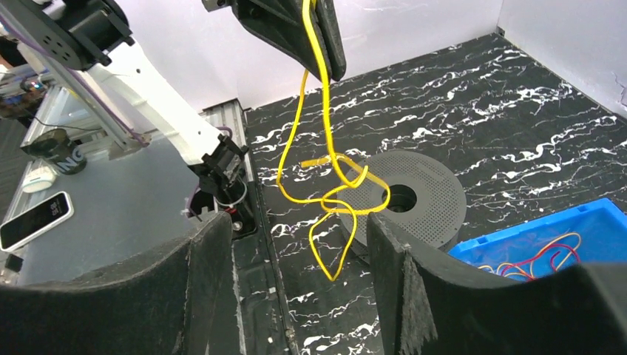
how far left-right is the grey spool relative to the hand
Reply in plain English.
The left/right gap between the gripper fingers and the grey spool measures 18.1 centimetres to the right.

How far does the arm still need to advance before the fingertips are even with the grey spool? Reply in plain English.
Along where the gripper points, the separation between its tips and the grey spool is 19.7 centimetres.

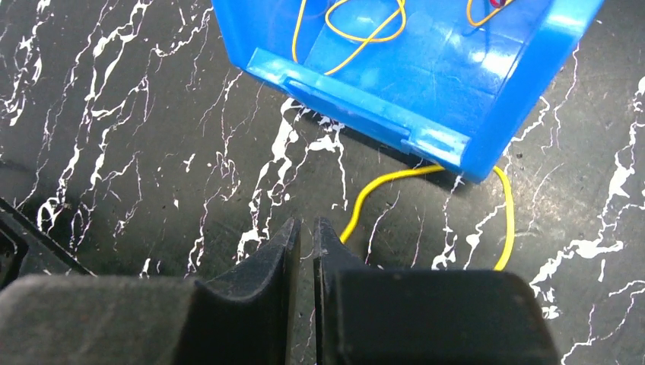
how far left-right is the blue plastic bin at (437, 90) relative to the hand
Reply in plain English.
The left/right gap between the gripper fingers and the blue plastic bin measures 8.0 centimetres to the right.

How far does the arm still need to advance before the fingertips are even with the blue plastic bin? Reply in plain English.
Along where the gripper points, the separation between its tips and the blue plastic bin is 9.3 centimetres.

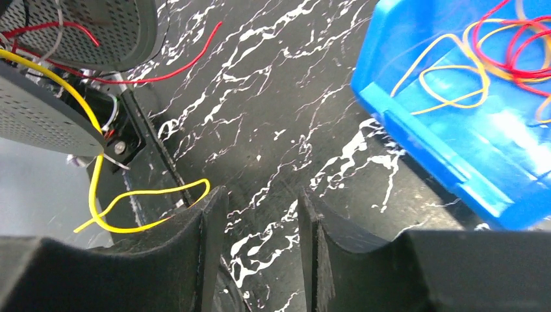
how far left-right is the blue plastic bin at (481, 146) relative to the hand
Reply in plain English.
The left/right gap between the gripper fingers and the blue plastic bin measures 17.8 centimetres to the right.

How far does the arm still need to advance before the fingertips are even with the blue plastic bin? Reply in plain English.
Along where the gripper points, the separation between its tips and the blue plastic bin is 7.0 centimetres.

